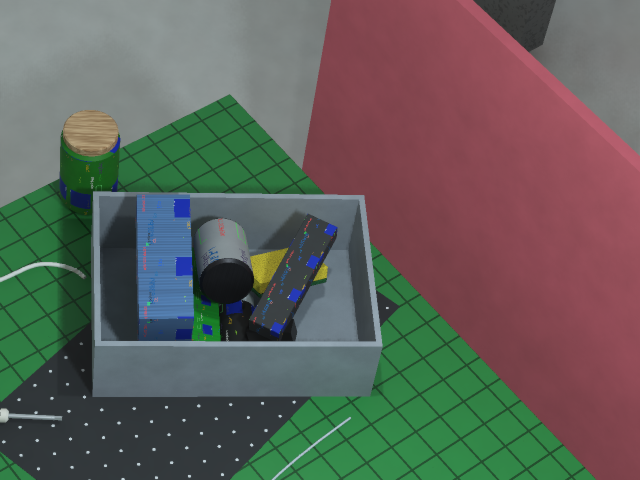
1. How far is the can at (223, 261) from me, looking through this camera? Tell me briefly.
Depth: 8.4 feet.
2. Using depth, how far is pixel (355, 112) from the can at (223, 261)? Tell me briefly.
~2.0 feet
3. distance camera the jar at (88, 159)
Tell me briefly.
That's 8.8 feet.
